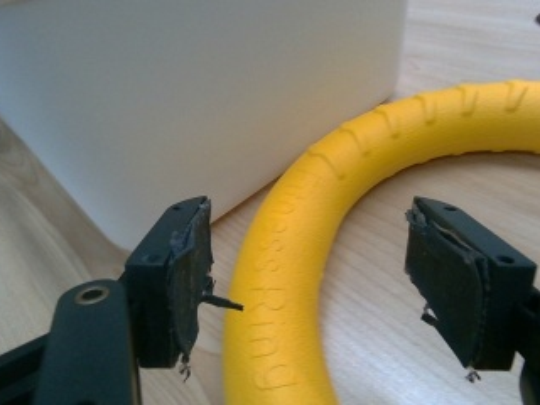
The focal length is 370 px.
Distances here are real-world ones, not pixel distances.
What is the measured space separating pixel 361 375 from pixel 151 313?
0.119 metres

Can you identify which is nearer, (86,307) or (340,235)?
(86,307)

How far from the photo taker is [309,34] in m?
0.195

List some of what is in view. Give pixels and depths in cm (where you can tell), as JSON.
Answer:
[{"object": "bin", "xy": [174, 102], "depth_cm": 16.6}, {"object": "ring", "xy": [292, 253]}]

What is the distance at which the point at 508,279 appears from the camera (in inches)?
2.65

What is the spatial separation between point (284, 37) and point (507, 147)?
14.7cm

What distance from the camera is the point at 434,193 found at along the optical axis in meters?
0.215

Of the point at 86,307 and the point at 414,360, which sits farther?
the point at 414,360

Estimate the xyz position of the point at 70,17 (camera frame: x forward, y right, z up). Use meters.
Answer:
(0.125, -0.068, 0.063)

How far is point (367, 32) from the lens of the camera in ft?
0.731

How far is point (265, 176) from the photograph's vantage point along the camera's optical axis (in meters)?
0.229

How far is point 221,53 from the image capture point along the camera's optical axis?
0.168 m

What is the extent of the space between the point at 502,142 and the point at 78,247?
0.272m

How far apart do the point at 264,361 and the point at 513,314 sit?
0.273 feet

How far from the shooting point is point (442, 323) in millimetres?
84

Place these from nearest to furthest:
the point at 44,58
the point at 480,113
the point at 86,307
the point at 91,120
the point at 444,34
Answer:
1. the point at 86,307
2. the point at 44,58
3. the point at 91,120
4. the point at 480,113
5. the point at 444,34

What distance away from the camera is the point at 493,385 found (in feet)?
0.474

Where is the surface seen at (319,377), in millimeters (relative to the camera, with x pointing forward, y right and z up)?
(129, 18, -62)
